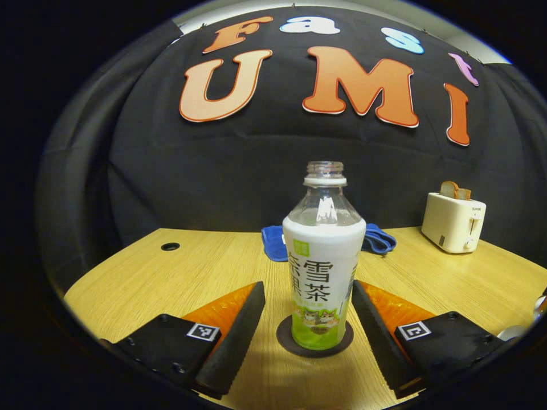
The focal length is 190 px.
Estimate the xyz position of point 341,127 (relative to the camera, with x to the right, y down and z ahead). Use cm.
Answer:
(17.4, -24.2, 42.8)

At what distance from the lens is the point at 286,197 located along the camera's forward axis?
1.663 ft

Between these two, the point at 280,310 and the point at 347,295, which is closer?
the point at 347,295

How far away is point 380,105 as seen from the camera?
1.269ft

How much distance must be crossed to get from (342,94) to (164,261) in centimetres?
66.2

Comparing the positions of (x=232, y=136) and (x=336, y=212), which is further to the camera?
(x=232, y=136)

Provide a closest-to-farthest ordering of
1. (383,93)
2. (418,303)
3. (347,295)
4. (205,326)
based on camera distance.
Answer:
(205,326) → (347,295) → (418,303) → (383,93)

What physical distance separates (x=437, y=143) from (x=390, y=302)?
632 mm

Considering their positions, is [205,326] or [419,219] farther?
[419,219]

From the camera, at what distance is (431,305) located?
15.6 centimetres

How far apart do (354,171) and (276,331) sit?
46.2 centimetres

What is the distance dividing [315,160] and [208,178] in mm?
309

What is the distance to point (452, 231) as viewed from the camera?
282 mm

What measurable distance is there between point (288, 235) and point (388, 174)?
0.489 metres

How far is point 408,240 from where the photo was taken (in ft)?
1.346

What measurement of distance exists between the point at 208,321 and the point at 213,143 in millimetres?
496

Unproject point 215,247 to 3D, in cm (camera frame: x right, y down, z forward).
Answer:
(-15.2, 12.2, 44.4)

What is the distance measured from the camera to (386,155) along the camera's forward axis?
0.433 meters

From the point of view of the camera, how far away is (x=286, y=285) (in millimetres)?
283

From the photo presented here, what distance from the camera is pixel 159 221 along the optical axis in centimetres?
56.0

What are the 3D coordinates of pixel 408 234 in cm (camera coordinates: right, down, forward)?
(42.1, 10.7, 45.4)

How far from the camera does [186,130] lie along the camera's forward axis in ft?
1.542

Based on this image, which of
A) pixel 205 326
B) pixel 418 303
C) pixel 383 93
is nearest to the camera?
pixel 205 326
